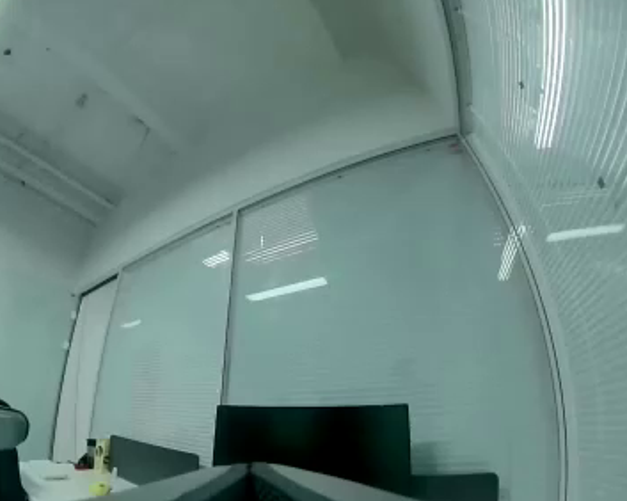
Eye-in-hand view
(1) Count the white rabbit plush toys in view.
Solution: There are no white rabbit plush toys in view.
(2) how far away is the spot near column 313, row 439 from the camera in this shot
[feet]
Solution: 2.1 feet
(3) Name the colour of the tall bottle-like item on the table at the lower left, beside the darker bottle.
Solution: Yellow
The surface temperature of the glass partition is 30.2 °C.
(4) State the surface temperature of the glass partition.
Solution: 30.2 °C
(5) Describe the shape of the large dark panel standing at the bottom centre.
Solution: A wide rectangle
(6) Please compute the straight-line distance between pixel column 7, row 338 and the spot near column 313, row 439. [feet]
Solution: 9.6 feet
